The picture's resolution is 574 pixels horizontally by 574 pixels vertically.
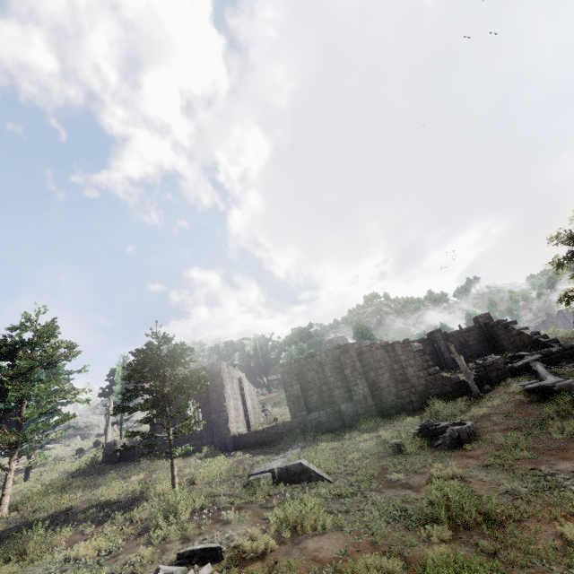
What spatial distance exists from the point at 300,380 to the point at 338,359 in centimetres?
350

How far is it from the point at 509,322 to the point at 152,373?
28.2 meters

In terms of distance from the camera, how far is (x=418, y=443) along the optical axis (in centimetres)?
1349

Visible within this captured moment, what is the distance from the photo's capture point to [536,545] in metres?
5.88

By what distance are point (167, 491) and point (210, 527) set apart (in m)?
5.98

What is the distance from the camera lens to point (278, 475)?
12.4 metres

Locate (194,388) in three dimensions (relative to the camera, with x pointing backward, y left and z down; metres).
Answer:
(-15.57, 5.04, 5.52)

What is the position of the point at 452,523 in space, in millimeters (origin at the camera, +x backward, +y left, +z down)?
(-7488, -4317, 6166)

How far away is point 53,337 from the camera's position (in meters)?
18.9

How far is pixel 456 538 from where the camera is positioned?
6.83 meters

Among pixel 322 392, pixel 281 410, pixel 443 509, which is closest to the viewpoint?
pixel 443 509

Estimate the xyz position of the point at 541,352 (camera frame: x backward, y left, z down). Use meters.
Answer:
(-19.77, -17.51, 4.48)

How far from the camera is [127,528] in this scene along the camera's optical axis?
390 inches

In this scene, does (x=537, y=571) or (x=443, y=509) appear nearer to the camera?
(x=537, y=571)

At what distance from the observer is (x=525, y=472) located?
9.17 m

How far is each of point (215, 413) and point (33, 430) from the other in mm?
11034

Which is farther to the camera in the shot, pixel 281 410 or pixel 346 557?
pixel 281 410

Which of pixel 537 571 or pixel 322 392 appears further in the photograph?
pixel 322 392

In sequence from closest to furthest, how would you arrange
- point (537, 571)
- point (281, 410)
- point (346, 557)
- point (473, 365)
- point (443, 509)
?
point (537, 571), point (346, 557), point (443, 509), point (473, 365), point (281, 410)

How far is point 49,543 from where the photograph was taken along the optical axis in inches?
376

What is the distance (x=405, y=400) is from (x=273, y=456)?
33.6 feet

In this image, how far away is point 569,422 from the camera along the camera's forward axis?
1123cm

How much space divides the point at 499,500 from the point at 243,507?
772cm
